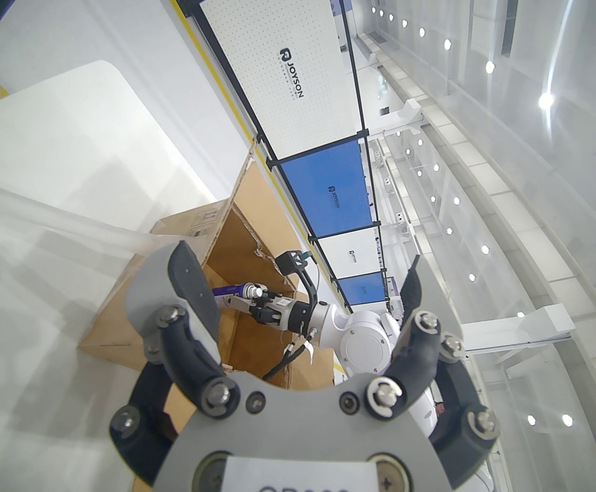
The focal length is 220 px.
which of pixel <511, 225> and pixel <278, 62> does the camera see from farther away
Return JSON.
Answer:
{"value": "pixel <511, 225>"}
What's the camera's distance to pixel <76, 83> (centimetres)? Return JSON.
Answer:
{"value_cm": 31}
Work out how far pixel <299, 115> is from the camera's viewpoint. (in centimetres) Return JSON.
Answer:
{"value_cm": 222}
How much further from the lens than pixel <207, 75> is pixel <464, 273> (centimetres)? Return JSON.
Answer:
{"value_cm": 416}
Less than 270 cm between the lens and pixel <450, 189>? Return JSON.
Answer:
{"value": false}
